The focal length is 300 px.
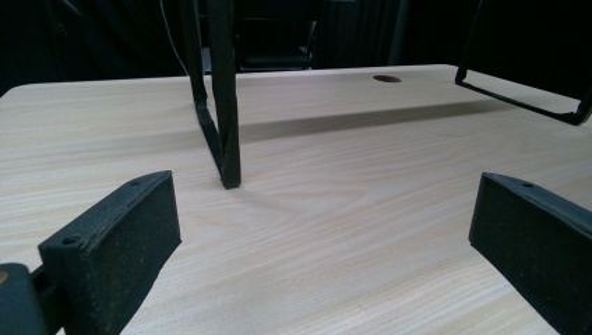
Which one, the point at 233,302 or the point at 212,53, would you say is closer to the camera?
the point at 233,302

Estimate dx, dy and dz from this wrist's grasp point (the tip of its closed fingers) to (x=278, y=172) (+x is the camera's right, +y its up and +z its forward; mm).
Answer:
(-24, 4, 136)

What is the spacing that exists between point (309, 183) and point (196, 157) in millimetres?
103

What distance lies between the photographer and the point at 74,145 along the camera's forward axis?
0.267 meters

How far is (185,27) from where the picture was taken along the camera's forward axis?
335 millimetres

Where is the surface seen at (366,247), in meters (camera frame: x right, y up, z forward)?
(0.043, -0.048, 0.182)

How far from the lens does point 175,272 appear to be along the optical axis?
6.23 inches

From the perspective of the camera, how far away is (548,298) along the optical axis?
6.9 cm

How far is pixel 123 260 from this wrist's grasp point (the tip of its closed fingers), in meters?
0.068

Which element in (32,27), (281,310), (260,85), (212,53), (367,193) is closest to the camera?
(281,310)

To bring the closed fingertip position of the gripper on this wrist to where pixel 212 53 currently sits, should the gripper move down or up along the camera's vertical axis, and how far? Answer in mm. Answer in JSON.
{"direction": "up", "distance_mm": 73}

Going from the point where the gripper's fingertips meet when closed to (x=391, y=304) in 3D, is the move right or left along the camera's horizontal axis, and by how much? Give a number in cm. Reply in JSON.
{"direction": "right", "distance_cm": 3.8}

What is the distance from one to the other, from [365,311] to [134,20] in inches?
86.20

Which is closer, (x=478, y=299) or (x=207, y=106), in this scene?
(x=478, y=299)

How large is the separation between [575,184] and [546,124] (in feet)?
0.536

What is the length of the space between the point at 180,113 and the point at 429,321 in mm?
311

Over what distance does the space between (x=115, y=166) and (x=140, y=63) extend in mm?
2045

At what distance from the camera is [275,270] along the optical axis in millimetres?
164

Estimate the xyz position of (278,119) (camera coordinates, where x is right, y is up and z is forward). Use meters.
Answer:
(-0.020, 0.055, 0.348)

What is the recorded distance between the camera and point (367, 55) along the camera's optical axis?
2.363 metres

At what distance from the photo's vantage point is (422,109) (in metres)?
0.406

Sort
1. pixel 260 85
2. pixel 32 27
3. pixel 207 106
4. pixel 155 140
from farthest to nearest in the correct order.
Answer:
pixel 32 27, pixel 260 85, pixel 207 106, pixel 155 140

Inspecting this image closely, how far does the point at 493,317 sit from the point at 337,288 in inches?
3.01

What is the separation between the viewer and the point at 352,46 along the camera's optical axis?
7.817 ft

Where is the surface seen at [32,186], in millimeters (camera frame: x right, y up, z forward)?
(-187, -13, 214)

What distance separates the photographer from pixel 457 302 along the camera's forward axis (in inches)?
6.02

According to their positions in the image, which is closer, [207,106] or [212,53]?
[212,53]
